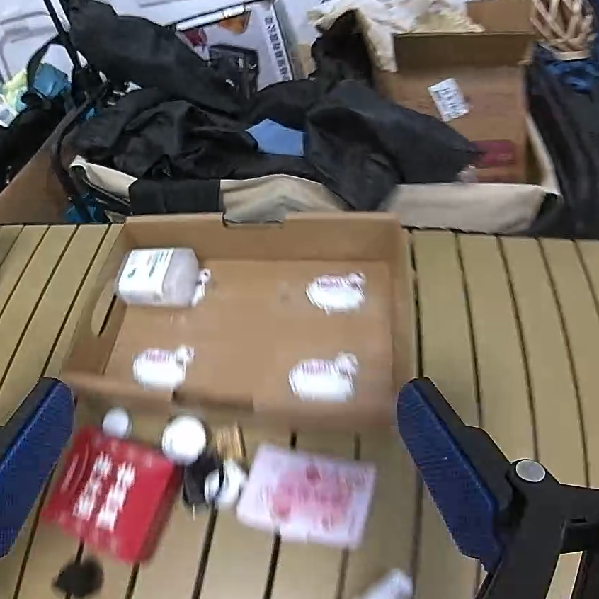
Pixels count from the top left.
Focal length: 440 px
If the photo were rotated a quarter turn counterclockwise, would the white jar end up nearer the top or bottom? Format: JSON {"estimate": "bottom"}
Suppose the photo fades out column by column, beginning on the left. Is the white jar gone before the middle of the picture? Format: JSON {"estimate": "yes"}
If a marble started at the open cardboard box seen at 399,304 and rolled straight toward the right edge of the photo, would it cross the photo's centre line? Format: JSON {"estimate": "no"}
